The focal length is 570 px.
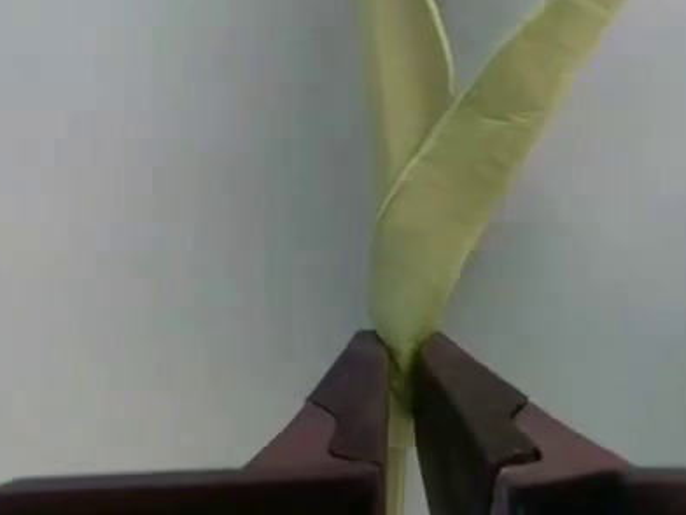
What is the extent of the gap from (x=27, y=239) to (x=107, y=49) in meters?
0.04

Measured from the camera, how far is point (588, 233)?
0.349 ft

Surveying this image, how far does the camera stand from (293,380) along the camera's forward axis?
0.400 ft

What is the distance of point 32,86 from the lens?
0.388 ft

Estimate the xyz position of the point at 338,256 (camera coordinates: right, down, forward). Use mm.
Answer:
(-1, 0, 116)

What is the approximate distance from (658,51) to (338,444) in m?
0.09

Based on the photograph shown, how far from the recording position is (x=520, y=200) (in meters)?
0.11

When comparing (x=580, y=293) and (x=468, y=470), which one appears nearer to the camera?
(x=468, y=470)

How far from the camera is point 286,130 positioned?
113mm

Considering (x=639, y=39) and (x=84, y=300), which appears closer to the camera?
(x=639, y=39)

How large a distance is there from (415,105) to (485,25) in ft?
0.06

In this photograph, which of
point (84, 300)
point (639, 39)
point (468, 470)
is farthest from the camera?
point (84, 300)

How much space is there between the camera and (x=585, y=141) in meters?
0.10

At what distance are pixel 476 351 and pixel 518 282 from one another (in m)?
0.02

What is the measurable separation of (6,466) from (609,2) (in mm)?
162

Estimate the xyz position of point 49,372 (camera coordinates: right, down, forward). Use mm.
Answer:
(-66, 26, 129)

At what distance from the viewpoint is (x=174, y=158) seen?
0.12m

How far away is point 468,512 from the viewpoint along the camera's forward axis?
70mm

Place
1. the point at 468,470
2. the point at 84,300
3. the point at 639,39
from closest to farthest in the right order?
the point at 468,470 → the point at 639,39 → the point at 84,300

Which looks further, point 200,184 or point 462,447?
point 200,184

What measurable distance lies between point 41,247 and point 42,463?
0.05 metres

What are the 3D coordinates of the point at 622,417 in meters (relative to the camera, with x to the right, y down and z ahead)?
(0.056, 0.032, 0.112)

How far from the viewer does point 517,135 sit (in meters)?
0.10
